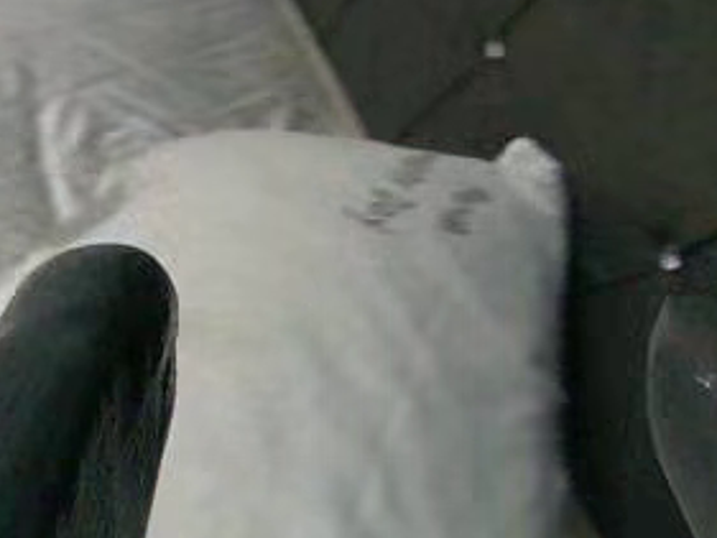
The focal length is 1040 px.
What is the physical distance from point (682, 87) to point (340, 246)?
0.232 metres

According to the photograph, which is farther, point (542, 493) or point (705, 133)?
point (705, 133)

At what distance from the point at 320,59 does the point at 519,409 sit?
0.761 meters

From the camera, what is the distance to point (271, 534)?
14.80 inches

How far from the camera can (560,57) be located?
0.734 metres

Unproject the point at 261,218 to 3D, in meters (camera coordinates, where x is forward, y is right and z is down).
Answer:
(0.548, -0.051, -0.027)

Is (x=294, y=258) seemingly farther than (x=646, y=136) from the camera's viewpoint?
No

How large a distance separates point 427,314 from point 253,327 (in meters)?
0.093

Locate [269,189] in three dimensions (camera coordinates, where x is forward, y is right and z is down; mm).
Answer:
(586, -50, -45)

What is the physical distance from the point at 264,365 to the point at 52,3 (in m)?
0.805

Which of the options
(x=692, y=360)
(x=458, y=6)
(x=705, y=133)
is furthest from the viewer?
(x=458, y=6)

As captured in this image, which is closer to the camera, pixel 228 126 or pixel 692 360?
pixel 692 360

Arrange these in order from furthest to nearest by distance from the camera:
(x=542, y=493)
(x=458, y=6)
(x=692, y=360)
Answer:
(x=458, y=6) → (x=542, y=493) → (x=692, y=360)

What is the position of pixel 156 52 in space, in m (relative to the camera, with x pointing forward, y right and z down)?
(1.084, -0.210, -0.227)

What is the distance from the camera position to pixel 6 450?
0.222 ft

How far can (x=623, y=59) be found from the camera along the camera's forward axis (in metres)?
0.664

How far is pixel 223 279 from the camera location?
1.613 ft

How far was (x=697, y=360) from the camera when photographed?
3.77 inches

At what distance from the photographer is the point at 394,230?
0.564 metres

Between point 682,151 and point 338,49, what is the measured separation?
60.9cm

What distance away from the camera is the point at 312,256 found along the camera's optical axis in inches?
20.48

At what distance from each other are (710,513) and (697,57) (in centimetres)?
55.0

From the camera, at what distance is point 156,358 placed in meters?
0.094
